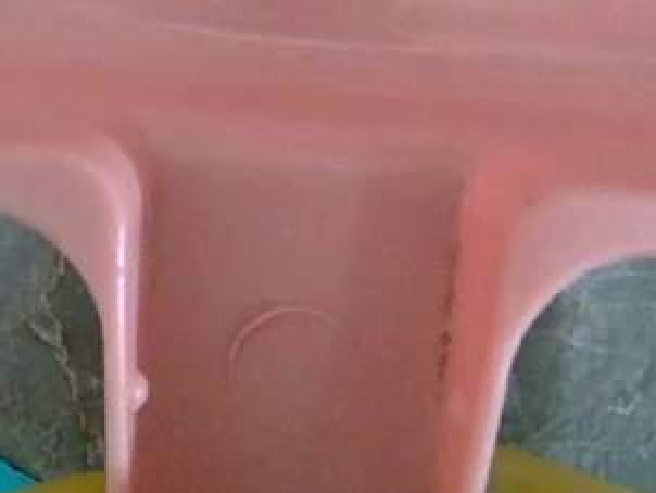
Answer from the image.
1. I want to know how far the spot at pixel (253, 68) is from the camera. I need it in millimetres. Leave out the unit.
78
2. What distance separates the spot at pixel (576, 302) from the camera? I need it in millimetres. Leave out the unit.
95
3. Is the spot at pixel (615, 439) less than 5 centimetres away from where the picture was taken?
No.
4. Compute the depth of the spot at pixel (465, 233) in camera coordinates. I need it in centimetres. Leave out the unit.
6.2
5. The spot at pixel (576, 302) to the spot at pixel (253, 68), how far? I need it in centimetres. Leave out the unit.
4.4
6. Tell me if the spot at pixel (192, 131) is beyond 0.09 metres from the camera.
No.
